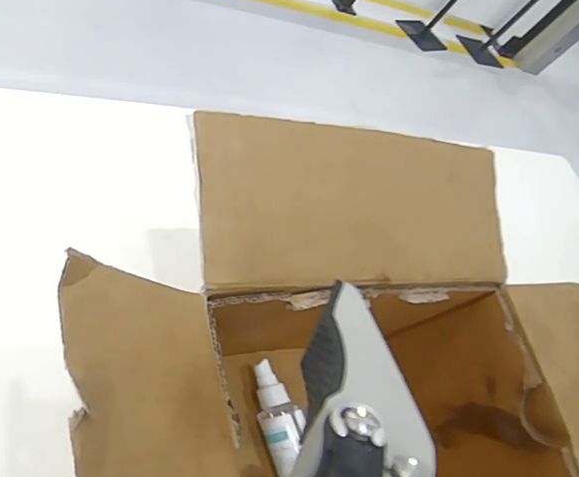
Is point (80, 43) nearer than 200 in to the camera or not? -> Yes.
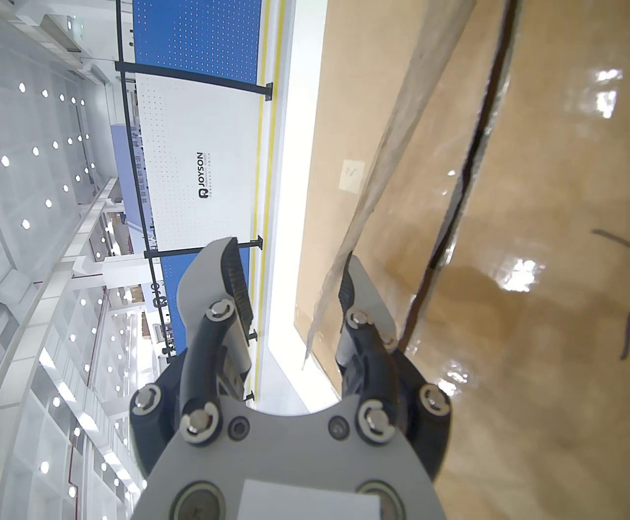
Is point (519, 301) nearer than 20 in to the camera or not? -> Yes.
